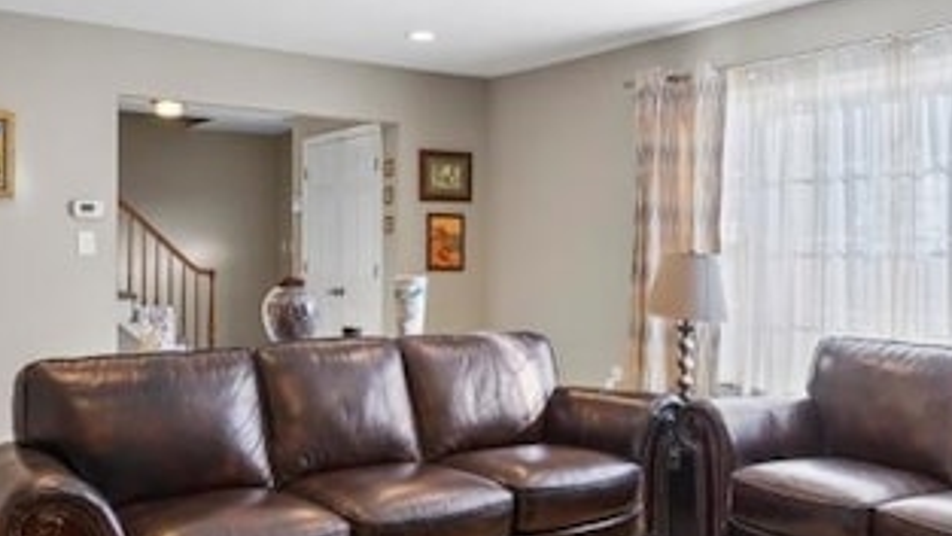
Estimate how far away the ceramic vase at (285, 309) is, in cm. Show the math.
Edge pixels: (288, 275), (288, 342)
True size ≈ 26.8 cm
Size in pixels = 342 − 275 = 67 px
Focal length ≈ 940 px
Distance = focal length × true size ÷ size in pixels = 940 × 26.8 ÷ 67 = 376.0 cm
